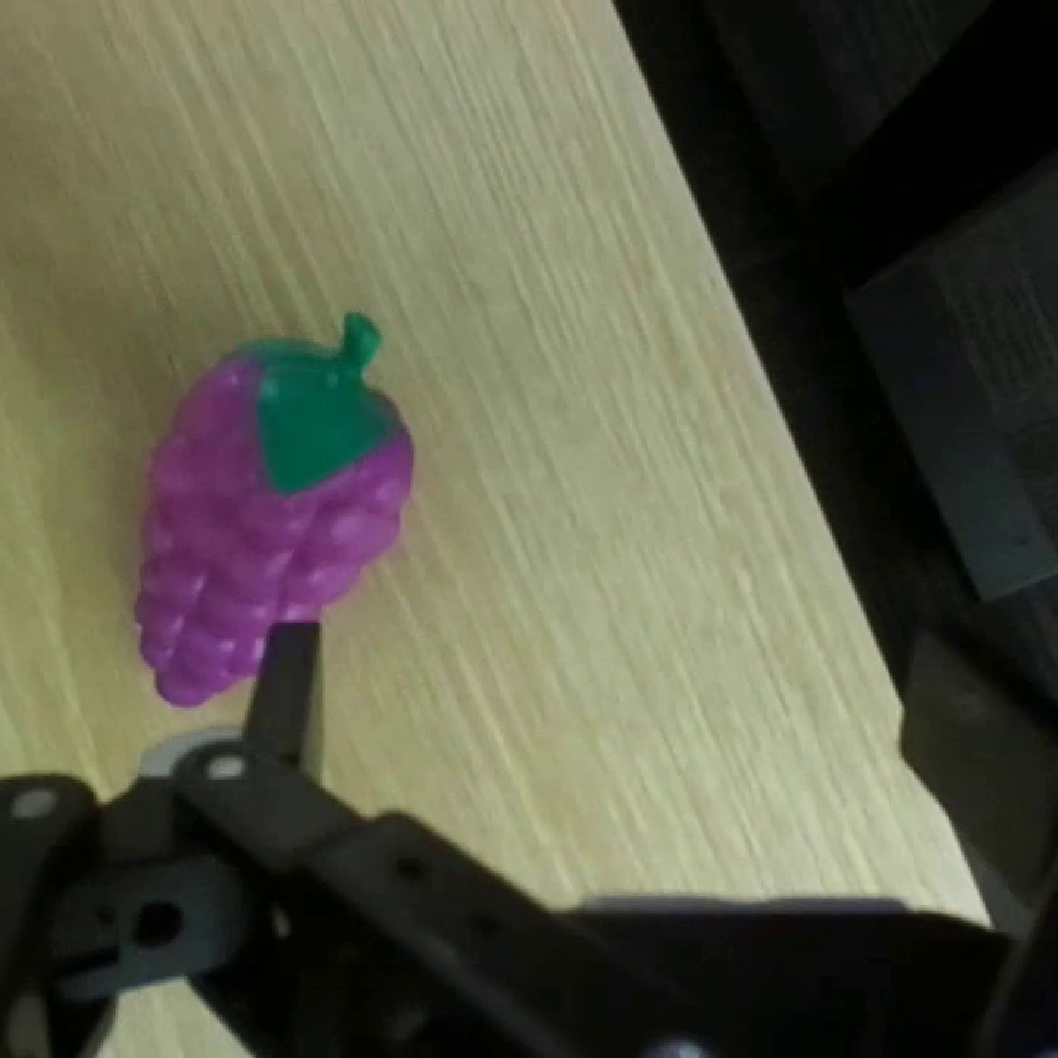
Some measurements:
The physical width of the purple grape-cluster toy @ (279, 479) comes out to 46 millimetres.
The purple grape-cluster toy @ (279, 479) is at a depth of 189 millimetres.
